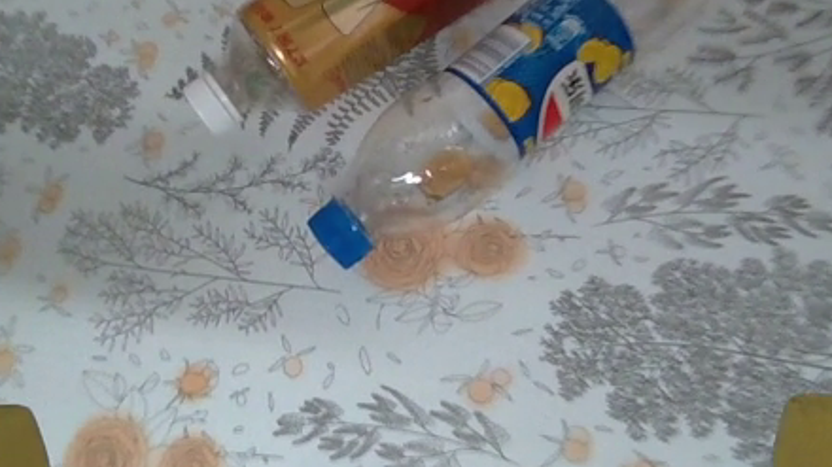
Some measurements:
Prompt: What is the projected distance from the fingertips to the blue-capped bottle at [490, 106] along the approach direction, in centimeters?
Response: 23.7 cm

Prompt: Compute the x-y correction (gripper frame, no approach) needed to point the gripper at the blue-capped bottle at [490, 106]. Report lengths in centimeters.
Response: right 4.1 cm, down 4.8 cm

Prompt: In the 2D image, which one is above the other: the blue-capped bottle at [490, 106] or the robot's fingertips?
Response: the blue-capped bottle at [490, 106]

